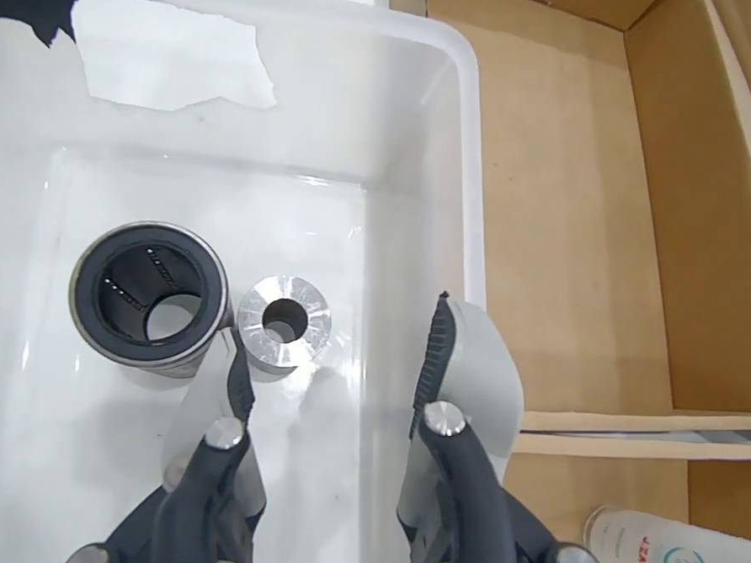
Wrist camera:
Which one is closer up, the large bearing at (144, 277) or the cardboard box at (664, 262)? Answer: The large bearing
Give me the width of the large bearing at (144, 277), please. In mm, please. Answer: 54 millimetres
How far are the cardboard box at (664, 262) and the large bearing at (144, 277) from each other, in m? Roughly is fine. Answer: 0.32 metres
